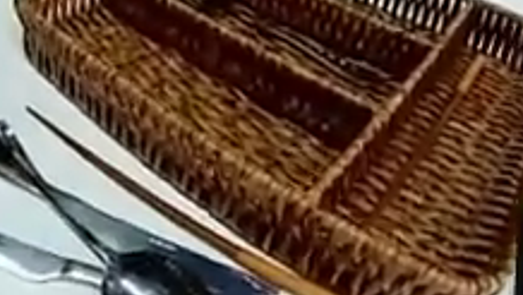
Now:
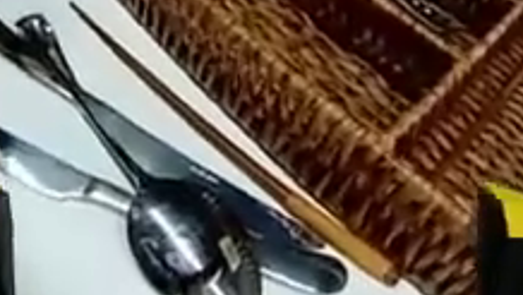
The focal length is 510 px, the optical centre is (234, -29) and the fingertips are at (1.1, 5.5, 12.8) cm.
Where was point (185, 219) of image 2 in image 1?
[152, 285]
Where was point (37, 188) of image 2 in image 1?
[20, 273]
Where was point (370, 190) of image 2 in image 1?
[308, 238]
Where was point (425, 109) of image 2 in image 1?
[347, 161]
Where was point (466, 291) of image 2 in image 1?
out of view
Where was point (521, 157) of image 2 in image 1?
[457, 186]
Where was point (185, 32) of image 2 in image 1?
[131, 121]
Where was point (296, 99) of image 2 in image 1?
[230, 170]
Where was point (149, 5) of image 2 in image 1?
[97, 101]
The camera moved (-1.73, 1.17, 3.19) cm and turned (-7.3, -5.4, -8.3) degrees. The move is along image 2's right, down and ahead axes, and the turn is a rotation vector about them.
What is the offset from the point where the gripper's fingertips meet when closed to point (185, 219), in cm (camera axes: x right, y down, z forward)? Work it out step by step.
In image 1: (152, 285)
Lens distortion: too large to triangulate
Depth by eye ≈ 19.3 cm
Right of the camera ≈ -2.1 cm
Down from the camera ≈ 10.3 cm
From the fingertips = (right, down, depth) − fingertips = (-2.1, 10.3, 19.3) − (1.1, 5.5, 12.8) = (-3.2, 4.8, 6.5) cm
Is that point where the fingertips would close? no
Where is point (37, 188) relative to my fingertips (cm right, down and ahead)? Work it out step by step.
In image 1: (20, 273)
Lens distortion: too large to triangulate
Depth by eye ≈ 19.4 cm
Right of the camera ≈ -8.6 cm
Down from the camera ≈ 9.4 cm
From the fingertips = (right, down, depth) − fingertips = (-8.6, 9.4, 19.4) − (1.1, 5.5, 12.8) = (-9.7, 3.9, 6.6) cm
Is that point where the fingertips would close? no
